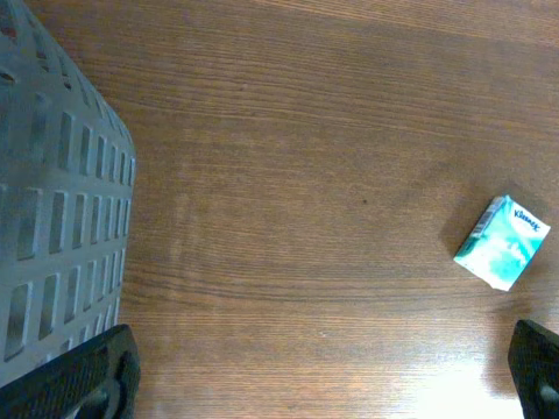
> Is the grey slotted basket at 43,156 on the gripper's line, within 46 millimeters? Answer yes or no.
no
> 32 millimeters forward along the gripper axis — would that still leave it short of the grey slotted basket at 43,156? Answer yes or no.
yes
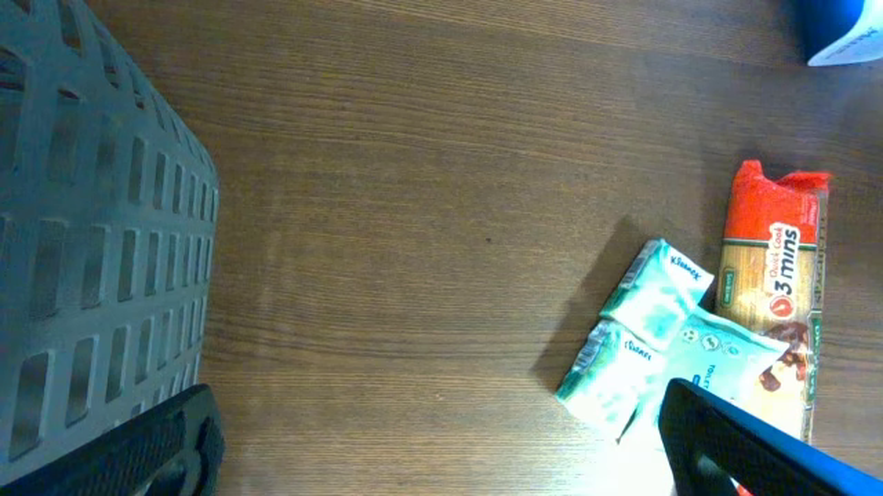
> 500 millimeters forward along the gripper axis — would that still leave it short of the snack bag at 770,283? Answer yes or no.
no
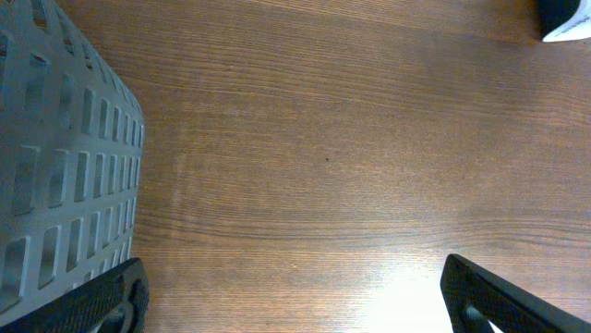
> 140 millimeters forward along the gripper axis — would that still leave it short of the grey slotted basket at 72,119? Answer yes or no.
no
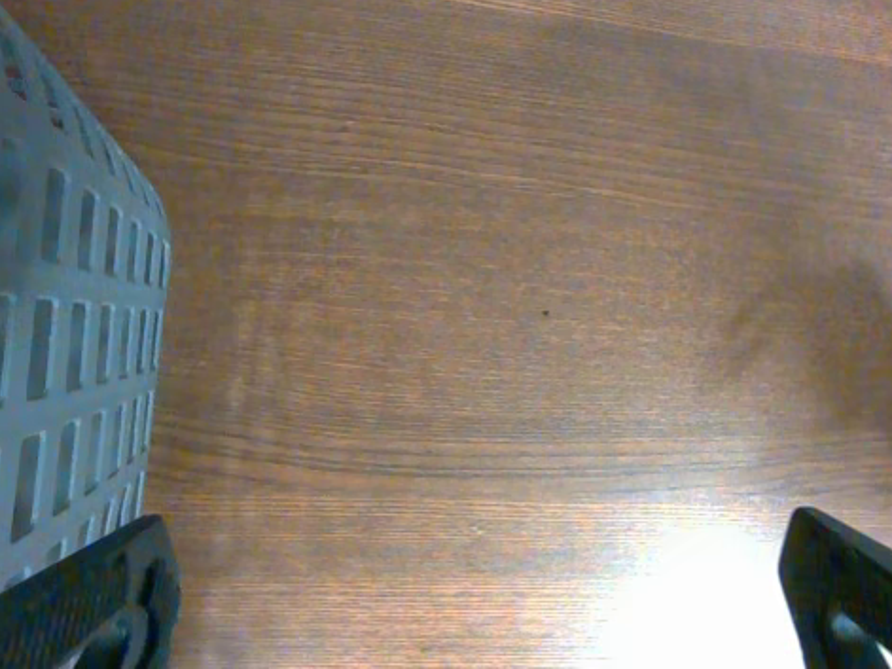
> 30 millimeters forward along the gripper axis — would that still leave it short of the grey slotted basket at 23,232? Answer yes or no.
yes
